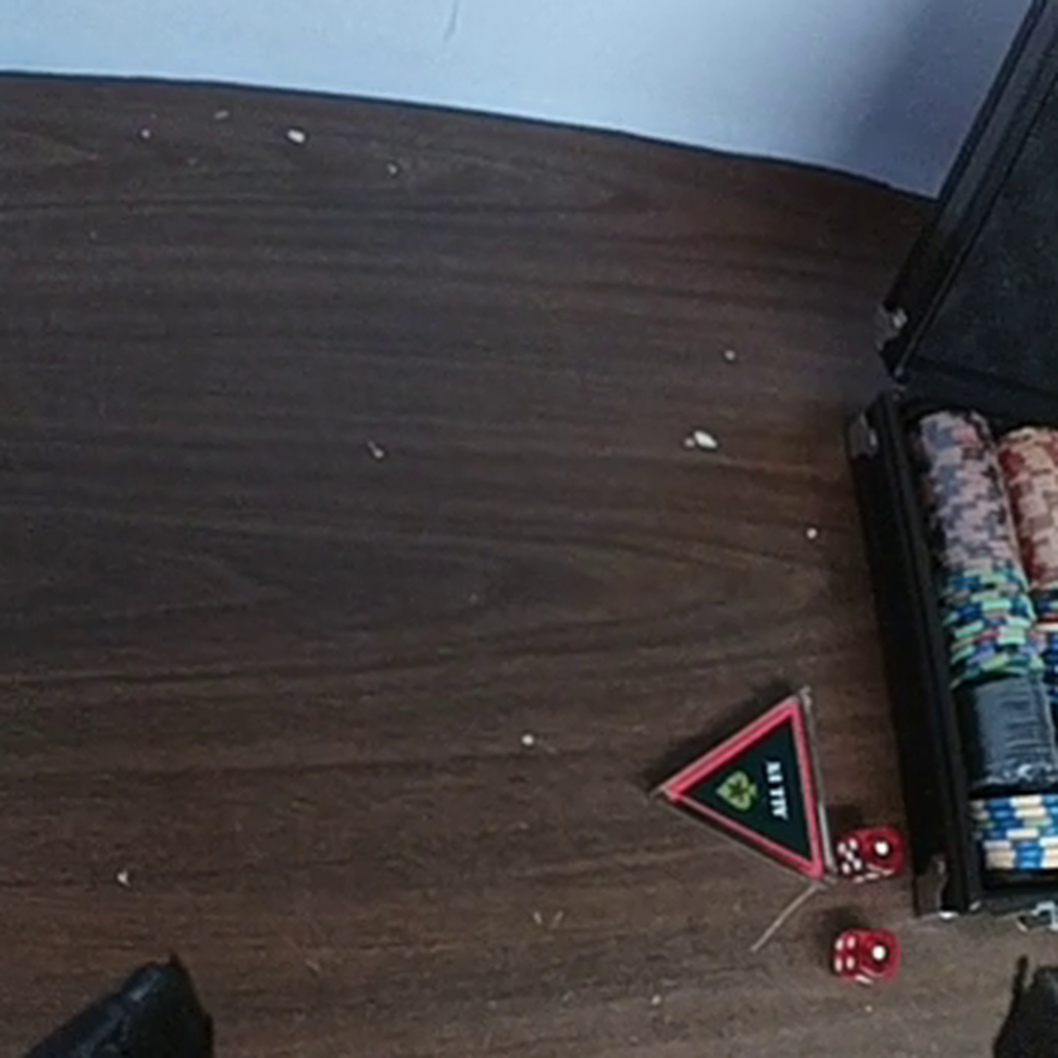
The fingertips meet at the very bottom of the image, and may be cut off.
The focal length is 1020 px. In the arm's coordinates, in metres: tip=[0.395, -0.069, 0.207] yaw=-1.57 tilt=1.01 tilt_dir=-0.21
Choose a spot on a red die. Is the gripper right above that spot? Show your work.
Red die: pixel (866, 950)
Where the gripper would land: (380, 1054)
Offset right in the picture ~ 0.152 m
Offset up in the picture ~ 0.035 m
Picture right, in the arm's axes = (cos(yaw), sin(yaw)) = (cos(-1.57), sin(-1.57)) = (0.001, -1.000)
Picture up, in the arm's axes = (-sin(yaw), cos(yaw)) = (1.000, 0.001)
Move = offset right * picture right + offset up * picture up = 0.152 * (0.001, -1.000) + 0.035 * (1.000, 0.001) = (0.035, -0.152) m
Goal = tip + move = (0.395, -0.069) + (0.035, -0.152) = (0.430, -0.221) m
Length of the move = sqrt(0.035**2 + (-0.152)**2) = 0.156 m
Lined up (within 0.02 m)? 0.156 >= 0.02, so no
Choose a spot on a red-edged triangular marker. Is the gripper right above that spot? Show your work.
Red-edged triangular marker: pixel (754, 784)
Where the gripper would land: (380, 1054)
Offset right in the picture ~ 0.116 m
Offset up in the picture ~ 0.092 m
Picture right, in the arm's axes = (cos(yaw), sin(yaw)) = (cos(-1.57), sin(-1.57)) = (0.001, -1.000)
Picture up, in the arm's axes = (-sin(yaw), cos(yaw)) = (1.000, 0.001)
Move = offset right * picture right + offset up * picture up = 0.116 * (0.001, -1.000) + 0.092 * (1.000, 0.001) = (0.092, -0.116) m
Goal = tip + move = (0.395, -0.069) + (0.092, -0.116) = (0.487, -0.185) m
Length of the move = sqrt(0.092**2 + (-0.116)**2) = 0.148 m
Lined up (within 0.02 m)? 0.148 >= 0.02, so no
